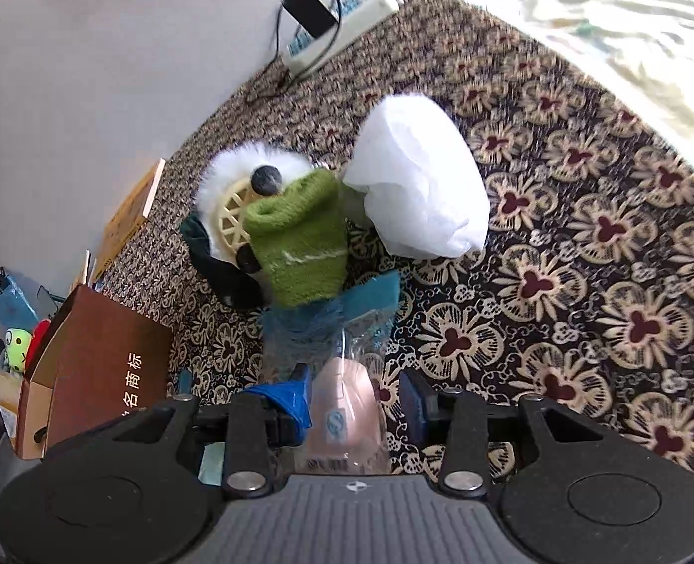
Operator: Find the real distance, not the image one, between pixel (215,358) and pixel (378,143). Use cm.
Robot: Approximately 21 centimetres.
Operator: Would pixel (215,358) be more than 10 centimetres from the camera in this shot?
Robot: Yes.
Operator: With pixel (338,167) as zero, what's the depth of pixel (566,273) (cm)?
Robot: Approximately -14 centimetres.
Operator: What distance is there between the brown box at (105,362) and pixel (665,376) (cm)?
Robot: Approximately 37 centimetres.
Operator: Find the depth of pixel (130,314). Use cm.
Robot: Approximately 31 centimetres.
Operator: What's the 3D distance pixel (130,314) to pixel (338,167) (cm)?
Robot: Approximately 24 centimetres.
